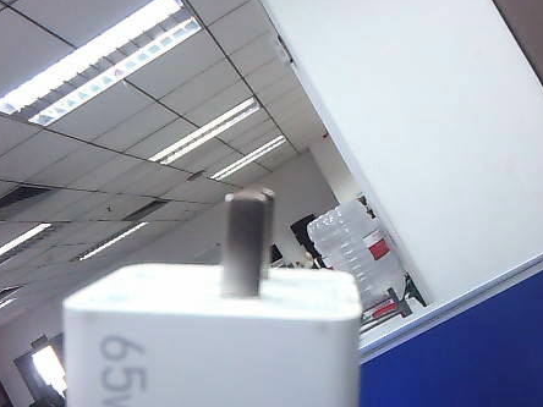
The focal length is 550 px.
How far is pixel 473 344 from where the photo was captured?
701 millimetres

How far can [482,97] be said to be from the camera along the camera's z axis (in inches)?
69.47

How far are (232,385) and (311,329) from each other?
1.3 cm

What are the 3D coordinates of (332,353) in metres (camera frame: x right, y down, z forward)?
(0.008, 0.020, 0.074)

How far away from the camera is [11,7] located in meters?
2.363

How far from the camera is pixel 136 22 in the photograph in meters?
2.889

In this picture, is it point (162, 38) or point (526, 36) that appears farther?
point (162, 38)

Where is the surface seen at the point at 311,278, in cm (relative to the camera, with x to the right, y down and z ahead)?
(0.7, 1.3, 9.6)

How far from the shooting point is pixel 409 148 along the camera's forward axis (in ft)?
5.924

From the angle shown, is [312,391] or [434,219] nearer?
[312,391]

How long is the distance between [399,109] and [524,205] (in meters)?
0.490

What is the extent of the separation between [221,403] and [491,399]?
721 mm

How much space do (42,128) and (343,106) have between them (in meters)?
2.165

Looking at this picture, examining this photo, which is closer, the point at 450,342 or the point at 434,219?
the point at 450,342

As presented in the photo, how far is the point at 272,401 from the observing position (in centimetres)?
7.5

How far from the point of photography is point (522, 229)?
1.737 metres

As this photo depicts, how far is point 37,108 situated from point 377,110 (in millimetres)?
2109

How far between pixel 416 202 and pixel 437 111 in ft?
0.961

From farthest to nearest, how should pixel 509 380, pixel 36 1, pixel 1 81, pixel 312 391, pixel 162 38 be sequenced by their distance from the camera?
pixel 162 38, pixel 1 81, pixel 36 1, pixel 509 380, pixel 312 391

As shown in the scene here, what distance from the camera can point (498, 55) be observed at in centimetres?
175.9

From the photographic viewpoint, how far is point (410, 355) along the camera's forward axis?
2.315 ft

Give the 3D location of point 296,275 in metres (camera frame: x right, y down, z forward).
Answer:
(0.004, 0.013, 0.098)

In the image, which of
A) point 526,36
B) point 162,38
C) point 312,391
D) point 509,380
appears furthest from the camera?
point 162,38
